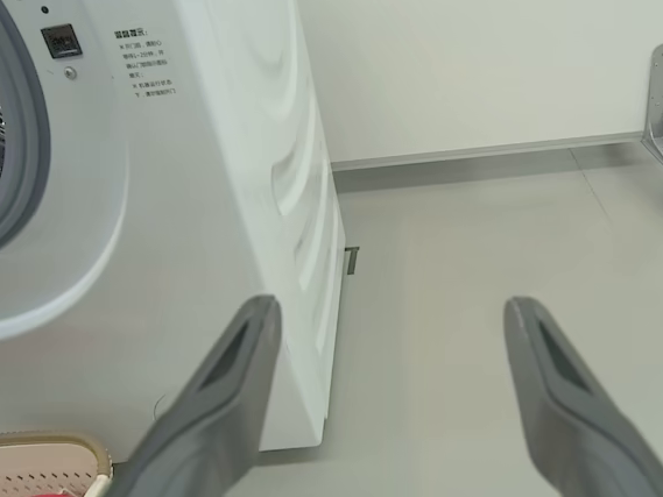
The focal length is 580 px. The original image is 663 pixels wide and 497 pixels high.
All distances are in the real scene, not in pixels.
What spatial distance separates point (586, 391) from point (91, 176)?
474 mm

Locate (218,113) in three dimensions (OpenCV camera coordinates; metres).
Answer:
(-0.085, -0.100, 0.443)

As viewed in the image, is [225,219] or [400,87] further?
[400,87]

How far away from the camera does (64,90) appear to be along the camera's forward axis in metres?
0.45

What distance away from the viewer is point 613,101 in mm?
1048

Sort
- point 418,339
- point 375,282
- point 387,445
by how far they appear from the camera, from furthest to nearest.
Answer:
1. point 375,282
2. point 418,339
3. point 387,445

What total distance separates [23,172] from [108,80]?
0.383ft

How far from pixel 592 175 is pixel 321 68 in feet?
1.90

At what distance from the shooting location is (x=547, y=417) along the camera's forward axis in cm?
8.5

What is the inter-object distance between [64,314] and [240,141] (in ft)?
0.79

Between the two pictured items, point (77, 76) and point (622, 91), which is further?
point (622, 91)

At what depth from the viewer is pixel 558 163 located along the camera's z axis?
1.21m

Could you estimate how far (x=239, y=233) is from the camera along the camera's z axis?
19.16 inches

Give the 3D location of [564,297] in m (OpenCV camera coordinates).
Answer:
(0.348, 0.073, 0.828)

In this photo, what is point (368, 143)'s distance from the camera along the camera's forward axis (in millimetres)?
1137

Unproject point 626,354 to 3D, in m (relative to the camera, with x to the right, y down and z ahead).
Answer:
(0.384, 0.137, 0.708)

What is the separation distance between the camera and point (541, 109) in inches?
42.14

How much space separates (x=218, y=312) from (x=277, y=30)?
1.212ft

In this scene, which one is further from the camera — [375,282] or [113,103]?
[375,282]

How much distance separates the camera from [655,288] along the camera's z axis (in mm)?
809

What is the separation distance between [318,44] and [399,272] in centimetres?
42.9

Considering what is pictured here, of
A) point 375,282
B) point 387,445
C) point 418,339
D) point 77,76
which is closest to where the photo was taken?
point 77,76

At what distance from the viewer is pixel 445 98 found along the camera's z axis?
1.07 meters
